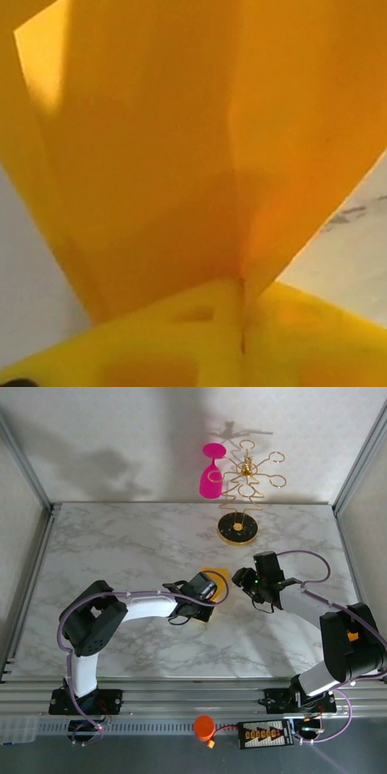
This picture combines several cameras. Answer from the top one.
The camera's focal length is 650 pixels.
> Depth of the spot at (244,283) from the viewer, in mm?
About 89 millimeters from the camera.
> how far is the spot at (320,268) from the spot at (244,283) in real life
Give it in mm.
Just about 14 millimeters.
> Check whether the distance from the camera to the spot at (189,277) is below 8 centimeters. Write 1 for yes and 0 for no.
0
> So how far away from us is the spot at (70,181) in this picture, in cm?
It's 9.2 centimeters away.
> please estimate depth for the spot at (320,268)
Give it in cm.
Roughly 9.7 centimeters.
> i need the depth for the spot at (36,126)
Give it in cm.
The camera is 9.0 centimeters from the spot at (36,126).
